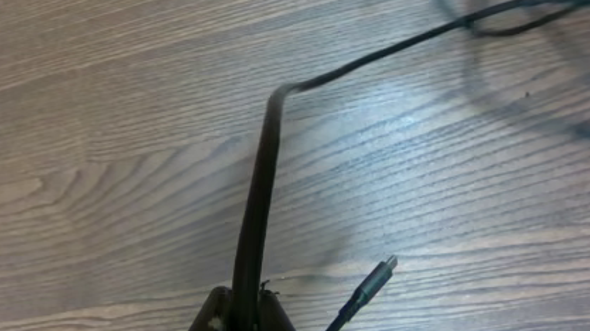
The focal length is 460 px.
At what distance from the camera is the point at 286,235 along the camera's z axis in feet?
1.28

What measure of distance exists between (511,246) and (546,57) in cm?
15.3

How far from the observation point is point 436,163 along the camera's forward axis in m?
0.38

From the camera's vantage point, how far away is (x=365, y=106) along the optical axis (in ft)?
1.27

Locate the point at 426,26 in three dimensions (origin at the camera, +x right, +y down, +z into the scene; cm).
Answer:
(10.7, -11.5, 38.5)

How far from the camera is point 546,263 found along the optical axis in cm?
38.1

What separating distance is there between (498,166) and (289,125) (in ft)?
0.56

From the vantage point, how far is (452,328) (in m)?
0.38

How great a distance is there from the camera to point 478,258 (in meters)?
0.38

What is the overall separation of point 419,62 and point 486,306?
0.20m

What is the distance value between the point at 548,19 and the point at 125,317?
43.1 cm

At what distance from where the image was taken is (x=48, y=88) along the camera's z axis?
40.0cm

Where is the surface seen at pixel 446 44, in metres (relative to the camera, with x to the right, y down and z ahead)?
(0.122, -0.099, 0.384)

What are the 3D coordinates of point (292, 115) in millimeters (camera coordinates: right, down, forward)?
(-3, -43, 390)

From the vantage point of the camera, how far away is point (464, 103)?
38.4cm

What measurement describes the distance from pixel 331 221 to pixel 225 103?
134 millimetres

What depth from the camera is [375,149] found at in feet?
1.27

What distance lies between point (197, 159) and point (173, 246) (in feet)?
0.26
